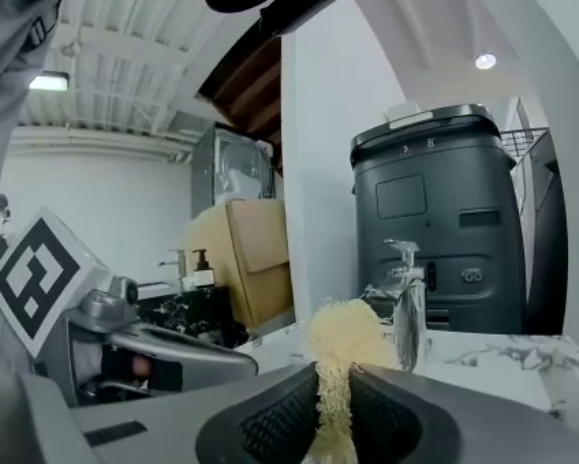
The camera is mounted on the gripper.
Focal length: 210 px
the dark grey appliance at (439, 209) camera depth (mm) = 508
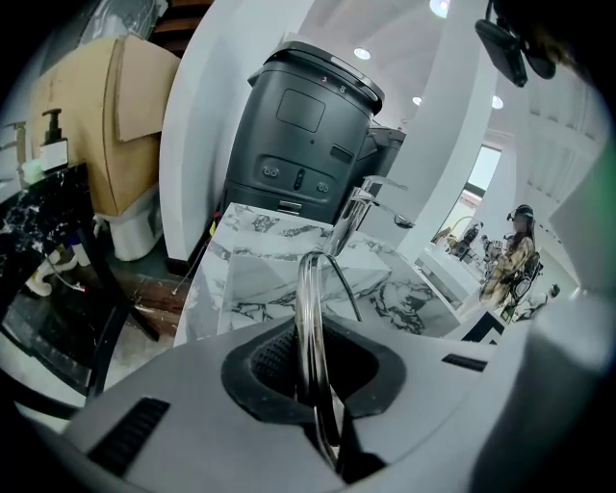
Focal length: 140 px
point (374, 158) camera depth (mm) = 838
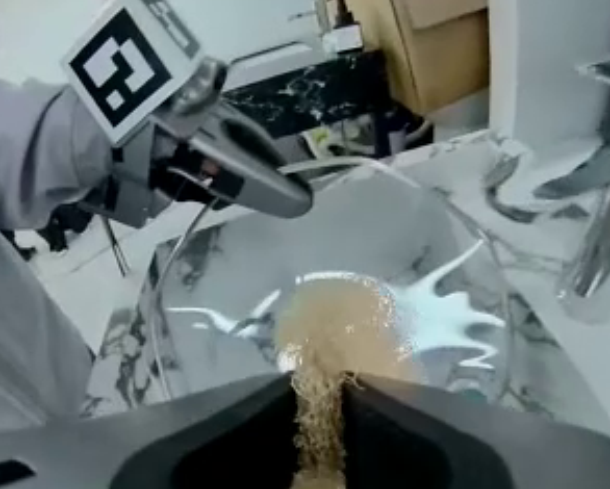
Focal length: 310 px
the sponge at (327, 356) camera depth (mm) = 115
